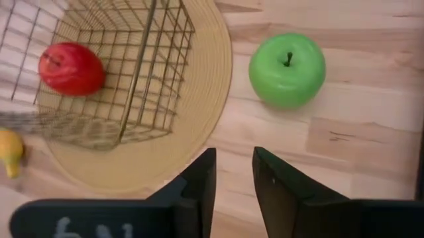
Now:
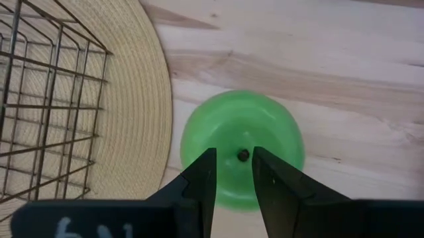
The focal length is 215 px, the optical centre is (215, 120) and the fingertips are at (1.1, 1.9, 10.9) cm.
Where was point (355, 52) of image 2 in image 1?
[355, 12]
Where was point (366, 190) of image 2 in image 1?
[366, 100]
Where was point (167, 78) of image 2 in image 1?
[229, 41]
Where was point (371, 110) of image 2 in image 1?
[368, 47]
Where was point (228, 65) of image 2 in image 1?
[268, 31]
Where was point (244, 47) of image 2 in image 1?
[279, 19]
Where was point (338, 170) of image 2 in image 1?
[346, 88]
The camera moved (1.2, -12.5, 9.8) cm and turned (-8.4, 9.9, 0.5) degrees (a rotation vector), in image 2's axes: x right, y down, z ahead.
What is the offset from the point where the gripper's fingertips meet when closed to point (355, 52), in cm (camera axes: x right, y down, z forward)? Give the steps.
Same point in image 1: (355, 12)
Lens distortion: small
Without the rotation = (355, 12) rotated by (8.4, -9.9, -0.5) degrees = (315, -19)
Parallax in y = -19 − 52 = -71 px
Pixels from centre = -19 − 120 = -139 px
Depth = (focal length × move down − pixels from centre × move ahead) / parallax = (215 × (-12.5) − (-139) × 9.8) / (-71) = (-2687.5 − (-1362.2)) / (-71) = -1325.3 / (-71) = 18.7 cm
Right of the camera ≈ 12.3 cm
Down from the camera ≈ -6.0 cm
Offset = (right, down, depth) − fingertips = (12.3, -6.0, 18.7) − (1.1, 1.9, 10.9) = (11.2, -7.9, 7.8) cm
Would the fingertips close on that exact spot? no
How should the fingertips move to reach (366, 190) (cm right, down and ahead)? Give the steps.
Same point in image 1: (366, 100)
Lens distortion: small
Without the rotation = (366, 100) rotated by (8.4, -9.9, -0.5) degrees = (319, 70)
Parallax in y = 70 − 190 = -120 px
Pixels from centre = 70 − 120 = -50 px
Depth = (focal length × move down − pixels from centre × move ahead) / parallax = (215 × (-12.5) − (-50) × 9.8) / (-120) = (-2687.5 − (-490)) / (-120) = -2197.5 / (-120) = 18.3 cm
Right of the camera ≈ 13.1 cm
Down from the camera ≈ 6.0 cm
Offset = (right, down, depth) − fingertips = (13.1, 6.0, 18.3) − (1.1, 1.9, 10.9) = (12.0, 4.1, 7.4) cm
Would the fingertips close on that exact spot? no
